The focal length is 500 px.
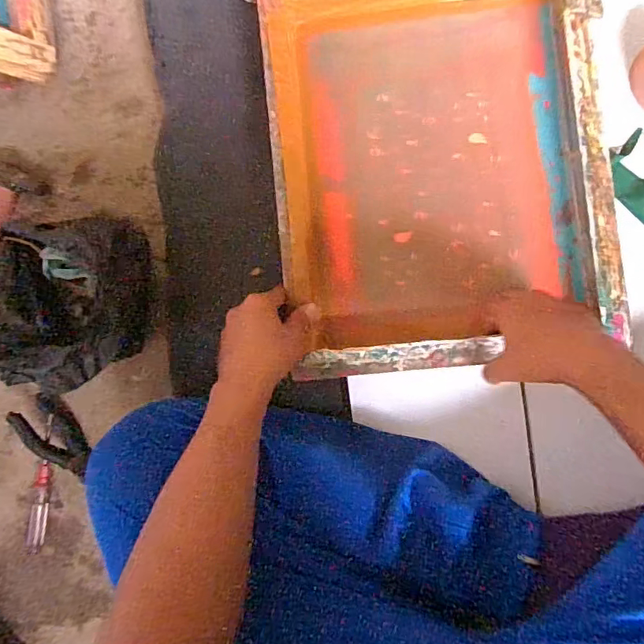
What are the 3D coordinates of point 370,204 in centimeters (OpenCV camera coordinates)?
(6.1, -14.2, 59.7)

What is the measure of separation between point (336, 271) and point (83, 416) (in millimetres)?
372

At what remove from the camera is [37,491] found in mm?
640

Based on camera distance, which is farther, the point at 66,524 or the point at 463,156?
the point at 66,524

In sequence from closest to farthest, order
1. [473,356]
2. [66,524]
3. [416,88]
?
[473,356]
[416,88]
[66,524]

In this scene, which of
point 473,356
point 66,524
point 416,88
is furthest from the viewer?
point 66,524

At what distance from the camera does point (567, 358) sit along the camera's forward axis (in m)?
0.45

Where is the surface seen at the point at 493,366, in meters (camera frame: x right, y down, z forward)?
(0.174, 0.044, 0.499)

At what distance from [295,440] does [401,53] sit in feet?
1.54

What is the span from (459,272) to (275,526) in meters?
0.34

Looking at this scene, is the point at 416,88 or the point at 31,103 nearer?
the point at 416,88

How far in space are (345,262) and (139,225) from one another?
0.26 meters

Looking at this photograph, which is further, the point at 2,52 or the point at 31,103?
the point at 31,103

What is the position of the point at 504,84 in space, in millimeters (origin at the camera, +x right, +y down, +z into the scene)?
(217, -279, 568)

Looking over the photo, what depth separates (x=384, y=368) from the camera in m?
0.55

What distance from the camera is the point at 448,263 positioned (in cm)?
57.6

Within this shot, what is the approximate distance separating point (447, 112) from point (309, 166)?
0.582 feet

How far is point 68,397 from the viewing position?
25.55 inches

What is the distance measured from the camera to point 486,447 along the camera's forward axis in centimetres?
57.6

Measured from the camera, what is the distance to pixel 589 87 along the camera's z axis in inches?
20.16

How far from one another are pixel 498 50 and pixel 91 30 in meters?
0.53

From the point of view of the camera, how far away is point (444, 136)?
58.4cm

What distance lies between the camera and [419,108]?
23.20 inches
